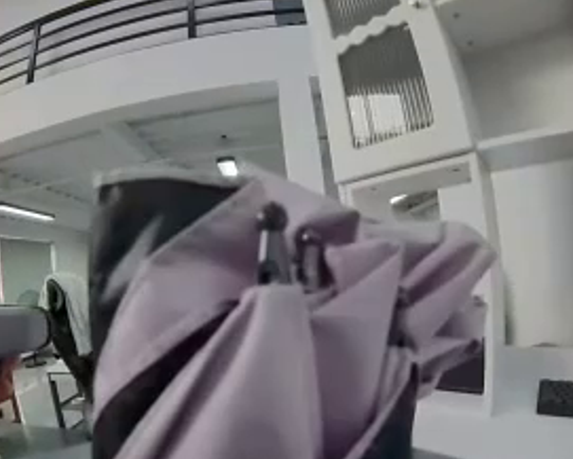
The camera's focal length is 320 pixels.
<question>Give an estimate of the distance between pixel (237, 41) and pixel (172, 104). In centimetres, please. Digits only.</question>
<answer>64.5</answer>
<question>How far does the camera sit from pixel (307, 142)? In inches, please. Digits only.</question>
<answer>81.2</answer>
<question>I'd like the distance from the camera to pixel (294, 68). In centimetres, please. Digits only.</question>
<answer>210.3</answer>
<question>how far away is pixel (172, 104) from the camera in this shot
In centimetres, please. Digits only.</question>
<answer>221.9</answer>
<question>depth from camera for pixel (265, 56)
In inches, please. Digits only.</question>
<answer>83.0</answer>
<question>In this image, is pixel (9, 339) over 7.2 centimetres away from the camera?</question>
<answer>Yes.</answer>
